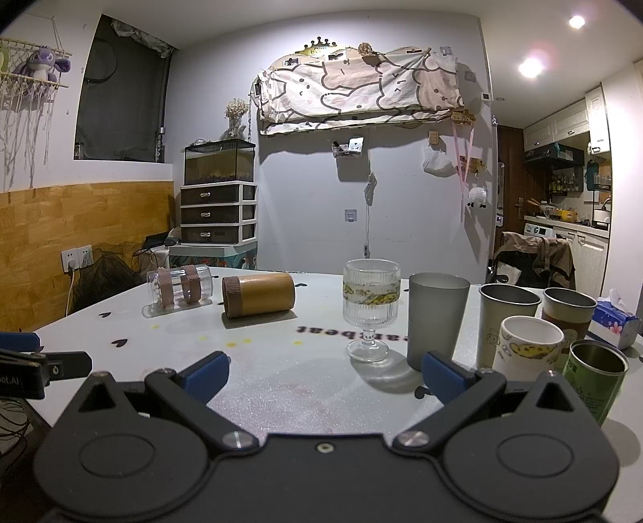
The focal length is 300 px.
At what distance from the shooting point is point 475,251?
4.064 ft

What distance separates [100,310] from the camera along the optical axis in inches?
20.04

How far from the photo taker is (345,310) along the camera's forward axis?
37.3 cm

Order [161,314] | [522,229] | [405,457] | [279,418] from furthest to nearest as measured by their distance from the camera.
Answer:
[522,229]
[161,314]
[279,418]
[405,457]

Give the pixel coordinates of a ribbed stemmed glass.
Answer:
(371, 308)

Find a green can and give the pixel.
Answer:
[595,382]

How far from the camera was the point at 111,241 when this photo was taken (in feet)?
3.74

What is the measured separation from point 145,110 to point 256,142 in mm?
734

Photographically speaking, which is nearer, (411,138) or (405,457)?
(405,457)

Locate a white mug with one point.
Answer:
(530, 345)

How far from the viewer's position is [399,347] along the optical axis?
0.41m

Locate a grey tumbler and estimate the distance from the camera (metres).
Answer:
[435,324], 0.318 metres

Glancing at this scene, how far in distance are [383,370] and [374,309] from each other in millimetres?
79

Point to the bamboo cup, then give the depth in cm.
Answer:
[259,294], 49.6 cm

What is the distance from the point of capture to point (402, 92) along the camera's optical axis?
1.15m

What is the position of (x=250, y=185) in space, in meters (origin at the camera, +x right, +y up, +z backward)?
(-0.332, 0.357, -1.343)

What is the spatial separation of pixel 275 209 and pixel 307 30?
3.237 ft

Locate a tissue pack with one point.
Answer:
[617, 324]

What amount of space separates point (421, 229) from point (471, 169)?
365mm

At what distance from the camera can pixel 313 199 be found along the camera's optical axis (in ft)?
4.55

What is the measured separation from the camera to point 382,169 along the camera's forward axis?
1.28 meters

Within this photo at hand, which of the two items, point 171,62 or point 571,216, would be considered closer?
point 171,62

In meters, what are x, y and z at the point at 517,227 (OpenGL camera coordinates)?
(2.240, 0.429, -2.896)
